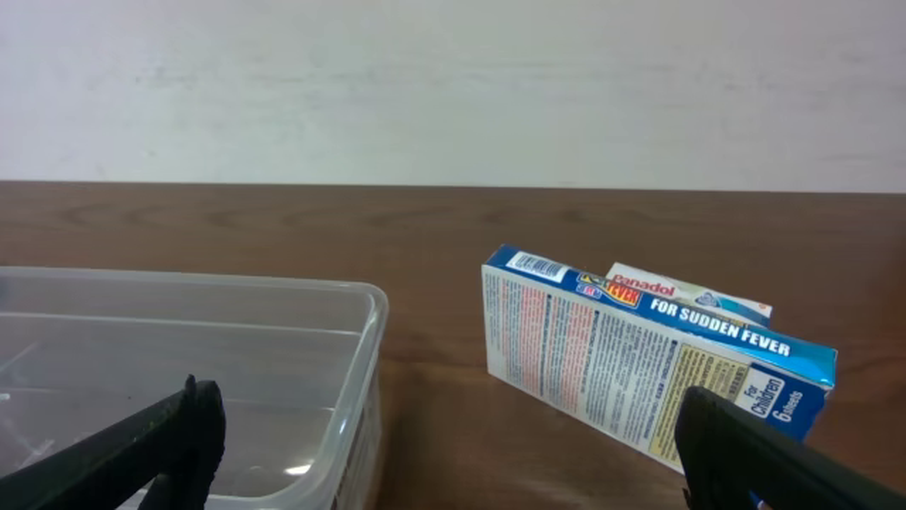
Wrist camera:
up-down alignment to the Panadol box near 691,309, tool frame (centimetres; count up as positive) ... -5
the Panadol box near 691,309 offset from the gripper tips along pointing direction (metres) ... 0.12
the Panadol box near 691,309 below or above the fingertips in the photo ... above
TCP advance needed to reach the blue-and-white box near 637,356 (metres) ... 0.12
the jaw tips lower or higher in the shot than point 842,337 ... lower
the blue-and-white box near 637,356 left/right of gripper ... right
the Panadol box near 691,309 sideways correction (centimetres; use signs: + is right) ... 12
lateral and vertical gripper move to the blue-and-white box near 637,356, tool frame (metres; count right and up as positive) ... [0.10, -0.07]
